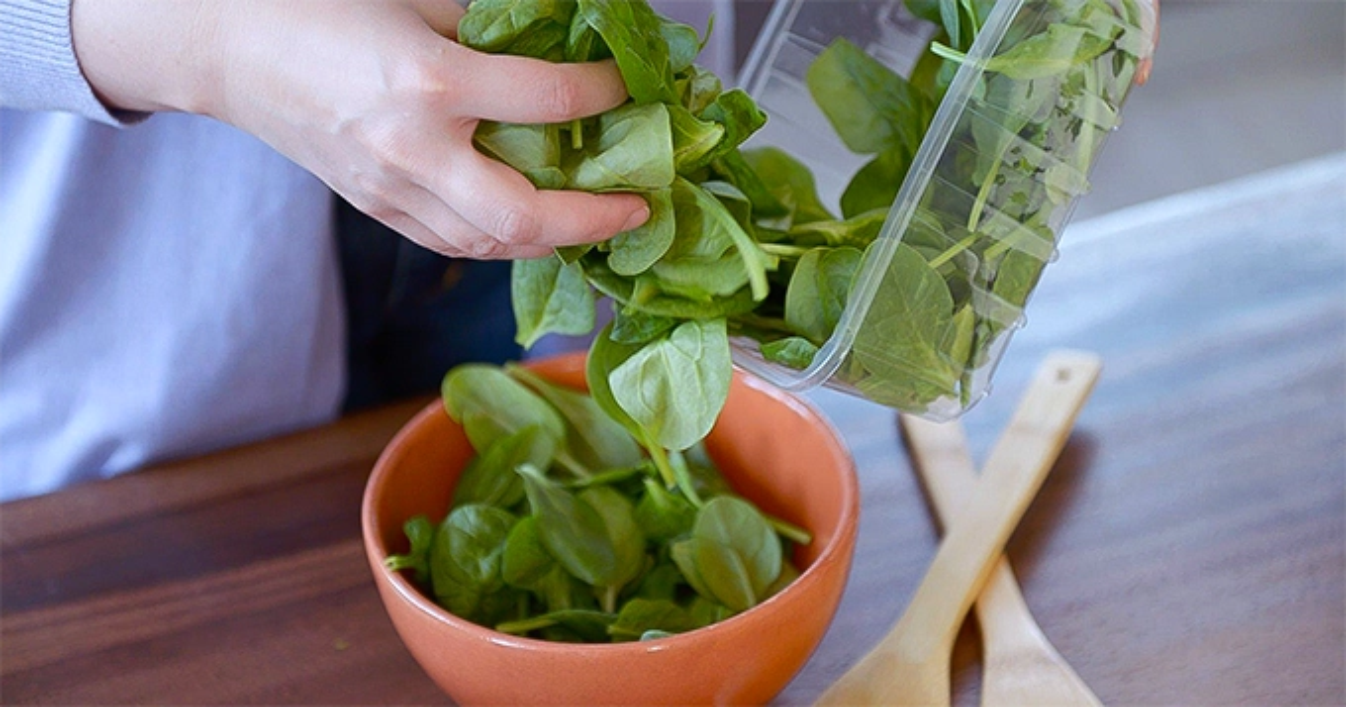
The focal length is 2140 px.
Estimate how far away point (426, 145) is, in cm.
61.8
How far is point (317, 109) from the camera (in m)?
0.63
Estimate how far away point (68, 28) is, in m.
0.70
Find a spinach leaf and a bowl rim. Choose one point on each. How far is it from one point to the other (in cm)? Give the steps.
Spinach leaf: at (907, 335), depth ≈ 65.8 cm
Bowl rim: at (622, 646), depth ≈ 65.6 cm
Gap across the image ≈ 12.9 cm
Depth gap = 65.8 - 65.6 = 0.2 cm
Straight-line distance = sqrt(gap across the image^2 + depth gap^2) = sqrt(12.9^2 + 0.2^2) = 12.9 cm
